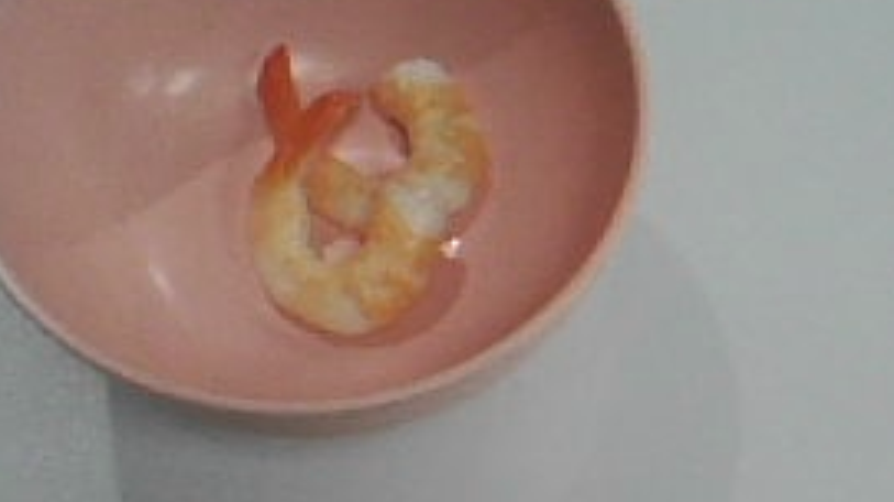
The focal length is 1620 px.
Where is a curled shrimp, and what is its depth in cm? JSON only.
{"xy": [348, 288], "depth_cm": 35.2}
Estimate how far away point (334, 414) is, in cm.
29.8
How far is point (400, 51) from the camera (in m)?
0.371
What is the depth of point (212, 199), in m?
0.362
